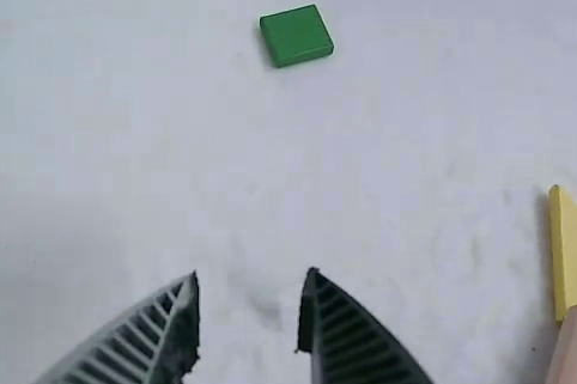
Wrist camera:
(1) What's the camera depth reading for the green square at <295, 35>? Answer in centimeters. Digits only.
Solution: 31.9
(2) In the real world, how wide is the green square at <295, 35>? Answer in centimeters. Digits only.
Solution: 3.6
